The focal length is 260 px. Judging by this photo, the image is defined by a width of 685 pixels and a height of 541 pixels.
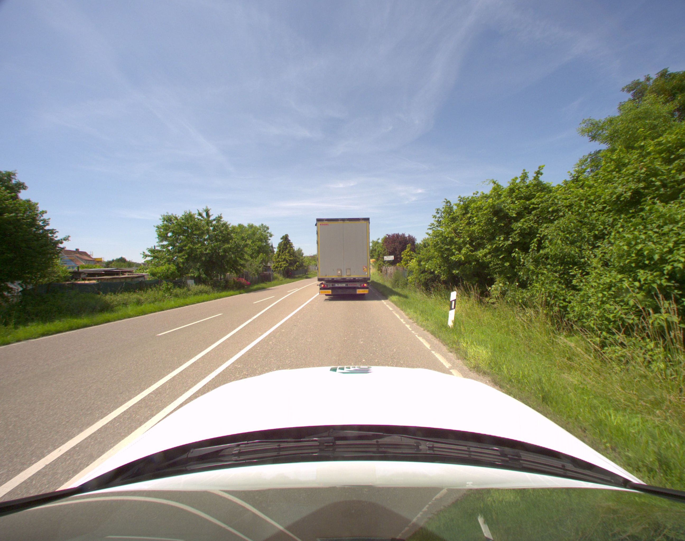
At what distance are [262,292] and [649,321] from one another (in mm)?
18699

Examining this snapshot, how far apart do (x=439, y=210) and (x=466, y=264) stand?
237 cm

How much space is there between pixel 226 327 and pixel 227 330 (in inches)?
14.0

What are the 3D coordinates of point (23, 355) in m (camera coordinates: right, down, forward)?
(-6.55, 1.73, 5.18)

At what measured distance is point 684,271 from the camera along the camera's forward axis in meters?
3.25

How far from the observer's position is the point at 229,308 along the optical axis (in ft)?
34.9

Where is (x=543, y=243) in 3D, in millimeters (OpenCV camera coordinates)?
(5189, -667, 6784)

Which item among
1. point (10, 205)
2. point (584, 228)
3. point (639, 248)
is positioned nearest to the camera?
point (639, 248)

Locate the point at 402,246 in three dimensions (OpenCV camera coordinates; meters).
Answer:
(9.14, -3.65, 42.12)

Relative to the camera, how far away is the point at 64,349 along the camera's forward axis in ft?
18.3

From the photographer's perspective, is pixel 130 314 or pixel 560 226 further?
pixel 130 314

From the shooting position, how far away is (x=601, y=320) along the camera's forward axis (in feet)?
14.4

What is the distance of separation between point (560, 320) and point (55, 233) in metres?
16.7

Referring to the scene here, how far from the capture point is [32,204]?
969 cm

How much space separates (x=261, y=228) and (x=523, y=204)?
58852 millimetres

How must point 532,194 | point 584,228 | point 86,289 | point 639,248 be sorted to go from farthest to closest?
point 86,289
point 532,194
point 584,228
point 639,248

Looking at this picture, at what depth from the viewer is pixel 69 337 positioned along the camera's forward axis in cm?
681

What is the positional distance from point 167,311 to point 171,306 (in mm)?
865

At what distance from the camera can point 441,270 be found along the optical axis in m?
10.3

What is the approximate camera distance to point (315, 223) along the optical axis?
12200mm

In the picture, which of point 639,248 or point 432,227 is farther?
point 432,227

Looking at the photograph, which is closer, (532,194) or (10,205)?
(532,194)

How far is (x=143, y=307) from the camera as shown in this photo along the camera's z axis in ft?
37.5
